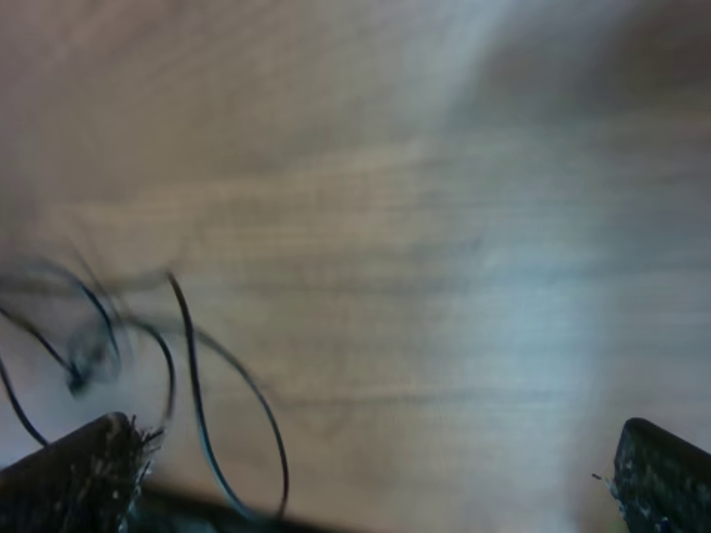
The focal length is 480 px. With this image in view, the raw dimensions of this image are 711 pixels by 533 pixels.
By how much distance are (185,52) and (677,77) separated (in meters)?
0.239

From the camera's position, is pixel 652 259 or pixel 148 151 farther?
pixel 148 151

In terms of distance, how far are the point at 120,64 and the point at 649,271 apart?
31.2cm

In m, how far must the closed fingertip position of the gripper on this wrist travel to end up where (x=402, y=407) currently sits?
0.261

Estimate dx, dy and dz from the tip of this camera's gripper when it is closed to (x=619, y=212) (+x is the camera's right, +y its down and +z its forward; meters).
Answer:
(0.115, -0.059, 0.117)

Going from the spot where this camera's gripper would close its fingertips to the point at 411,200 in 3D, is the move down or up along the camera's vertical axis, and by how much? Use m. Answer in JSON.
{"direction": "up", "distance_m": 0.069}

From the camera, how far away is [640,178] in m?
0.200

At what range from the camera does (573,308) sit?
0.247m

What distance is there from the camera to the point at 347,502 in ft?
1.469

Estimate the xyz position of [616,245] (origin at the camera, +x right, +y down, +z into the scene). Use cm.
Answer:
(12.4, -1.0, 21.9)

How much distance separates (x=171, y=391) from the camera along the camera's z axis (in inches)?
18.67

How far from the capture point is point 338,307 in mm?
320

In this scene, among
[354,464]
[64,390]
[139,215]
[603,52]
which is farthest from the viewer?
[64,390]

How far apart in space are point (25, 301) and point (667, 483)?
57.2 centimetres

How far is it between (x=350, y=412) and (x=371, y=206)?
0.181 meters

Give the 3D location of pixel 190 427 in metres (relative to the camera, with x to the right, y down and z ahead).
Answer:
(-0.167, 0.163, 0.497)

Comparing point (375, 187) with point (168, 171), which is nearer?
point (375, 187)

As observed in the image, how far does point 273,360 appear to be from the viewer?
38.0 centimetres

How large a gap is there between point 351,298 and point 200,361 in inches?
7.29

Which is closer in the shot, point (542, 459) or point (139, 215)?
point (542, 459)

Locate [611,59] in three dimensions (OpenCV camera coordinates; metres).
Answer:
(0.102, -0.082, 0.183)

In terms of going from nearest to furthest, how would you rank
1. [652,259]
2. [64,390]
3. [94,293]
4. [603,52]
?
[603,52]
[652,259]
[94,293]
[64,390]

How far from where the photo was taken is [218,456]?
50.5cm

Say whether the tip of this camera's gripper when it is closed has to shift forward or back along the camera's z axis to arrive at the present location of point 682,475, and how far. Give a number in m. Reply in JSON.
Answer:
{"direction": "back", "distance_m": 0.024}

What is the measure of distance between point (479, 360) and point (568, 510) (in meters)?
0.141

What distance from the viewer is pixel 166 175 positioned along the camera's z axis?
32.3cm

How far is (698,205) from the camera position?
196 millimetres
